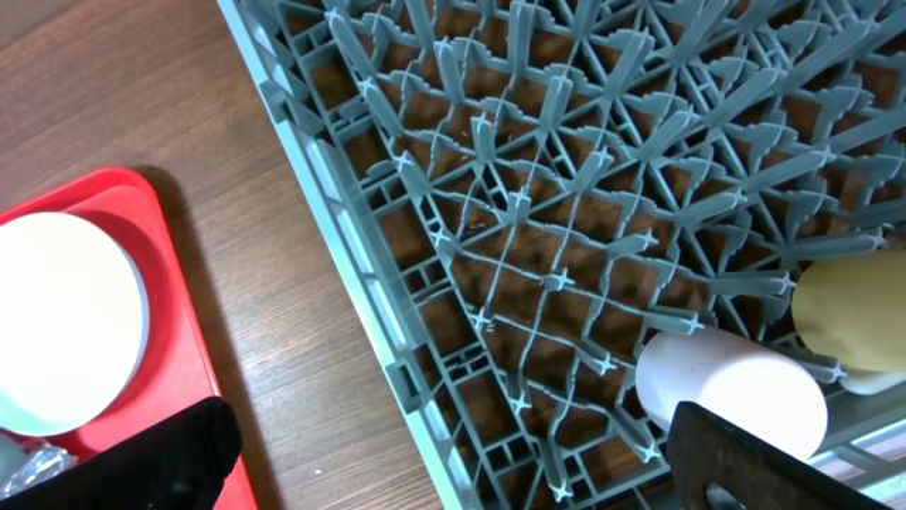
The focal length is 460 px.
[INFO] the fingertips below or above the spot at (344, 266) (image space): Below.
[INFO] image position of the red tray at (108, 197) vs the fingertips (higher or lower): Higher.
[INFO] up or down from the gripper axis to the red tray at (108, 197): Down.
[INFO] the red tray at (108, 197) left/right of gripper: Left.
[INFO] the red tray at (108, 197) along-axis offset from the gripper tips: 0.312m.
